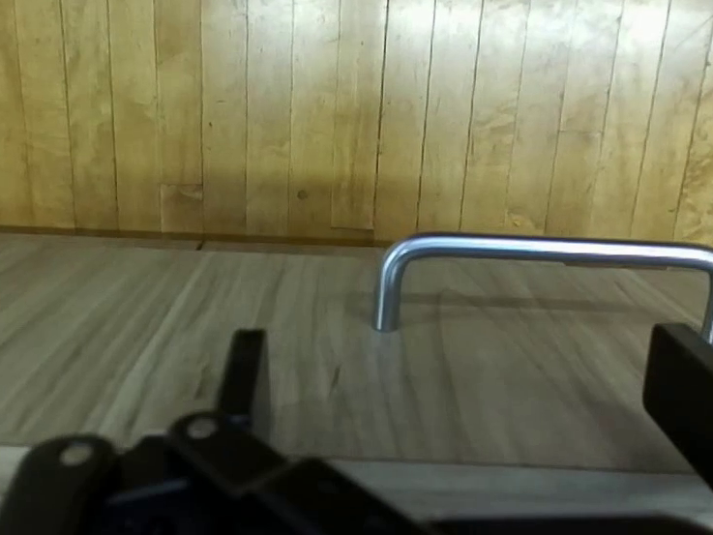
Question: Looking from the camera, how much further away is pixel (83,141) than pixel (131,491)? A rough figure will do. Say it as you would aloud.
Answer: Seventy-nine centimetres

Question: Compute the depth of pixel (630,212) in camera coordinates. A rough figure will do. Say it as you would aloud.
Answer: Ninety-four centimetres

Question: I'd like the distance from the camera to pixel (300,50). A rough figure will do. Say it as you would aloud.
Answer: Eighty-eight centimetres

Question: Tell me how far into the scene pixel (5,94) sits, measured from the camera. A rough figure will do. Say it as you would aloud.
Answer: Eighty-nine centimetres

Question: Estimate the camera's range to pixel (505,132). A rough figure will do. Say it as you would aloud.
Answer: Ninety-one centimetres

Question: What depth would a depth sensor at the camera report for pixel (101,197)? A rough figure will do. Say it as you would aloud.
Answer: Ninety-two centimetres

